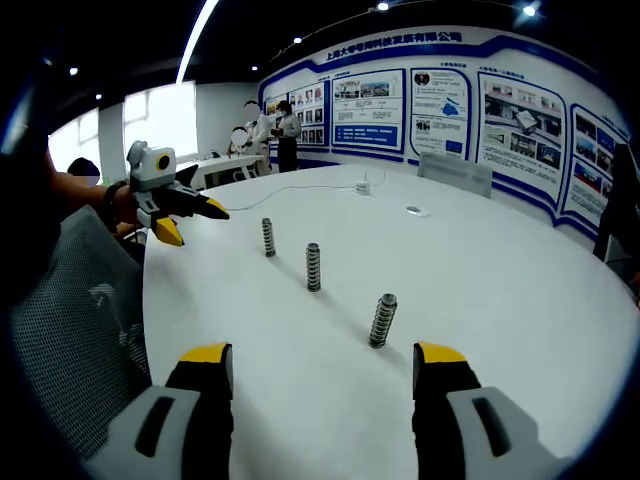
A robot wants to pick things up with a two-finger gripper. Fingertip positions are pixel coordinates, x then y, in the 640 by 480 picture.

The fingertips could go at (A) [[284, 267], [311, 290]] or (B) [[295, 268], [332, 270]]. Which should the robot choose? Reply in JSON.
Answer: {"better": "B", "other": "misses"}

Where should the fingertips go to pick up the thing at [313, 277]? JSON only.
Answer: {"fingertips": [[299, 270], [326, 267]]}

